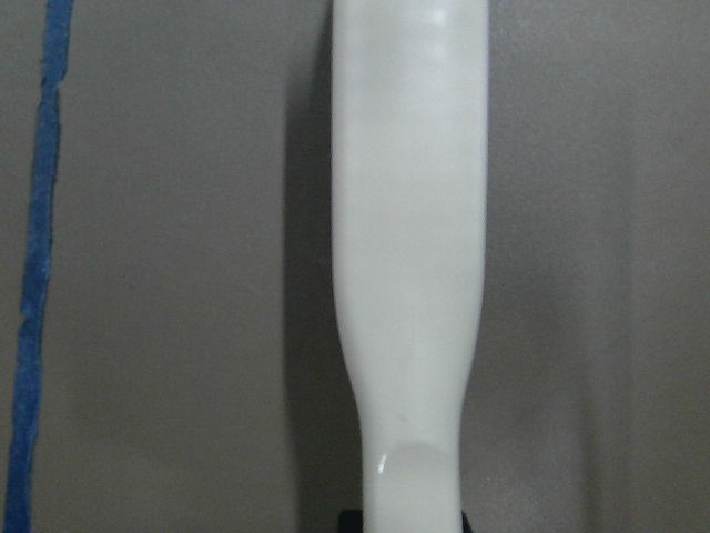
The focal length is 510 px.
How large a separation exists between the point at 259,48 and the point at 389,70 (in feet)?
0.294

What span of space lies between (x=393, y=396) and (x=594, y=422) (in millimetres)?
109

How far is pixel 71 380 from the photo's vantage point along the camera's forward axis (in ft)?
0.609

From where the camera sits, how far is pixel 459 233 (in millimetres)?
121

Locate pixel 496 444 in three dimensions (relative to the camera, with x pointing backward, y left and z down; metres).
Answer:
(-0.186, -0.051, 0.065)

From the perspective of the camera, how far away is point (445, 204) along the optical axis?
120 mm

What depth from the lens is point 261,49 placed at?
0.624ft

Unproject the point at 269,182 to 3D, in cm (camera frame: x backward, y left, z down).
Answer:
(-18.9, 3.2, -3.0)

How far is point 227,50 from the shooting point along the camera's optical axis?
190 millimetres

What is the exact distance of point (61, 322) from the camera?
186 mm

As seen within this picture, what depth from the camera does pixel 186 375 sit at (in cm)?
18.6

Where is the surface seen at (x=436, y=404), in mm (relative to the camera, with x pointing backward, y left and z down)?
(-116, -18, 32)

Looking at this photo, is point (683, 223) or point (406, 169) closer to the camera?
point (406, 169)

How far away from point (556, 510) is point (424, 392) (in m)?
0.109

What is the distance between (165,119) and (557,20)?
150 mm

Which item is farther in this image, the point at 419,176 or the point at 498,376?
the point at 498,376

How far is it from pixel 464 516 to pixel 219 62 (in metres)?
0.171

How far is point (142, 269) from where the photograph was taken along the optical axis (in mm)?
187

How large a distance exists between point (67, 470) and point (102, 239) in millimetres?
84

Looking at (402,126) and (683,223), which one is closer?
(402,126)

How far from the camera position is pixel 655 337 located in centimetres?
18.8
